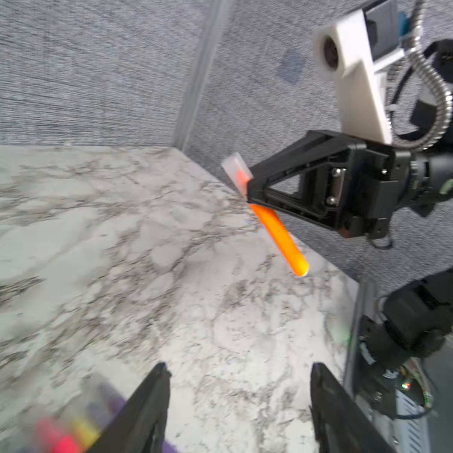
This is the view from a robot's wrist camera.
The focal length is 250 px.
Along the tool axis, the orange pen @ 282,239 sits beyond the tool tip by 5.0in.
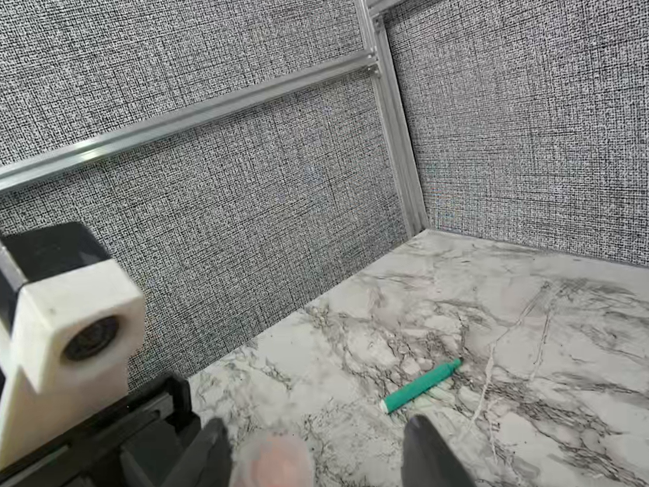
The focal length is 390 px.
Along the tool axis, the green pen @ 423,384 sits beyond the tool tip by 11.1in.
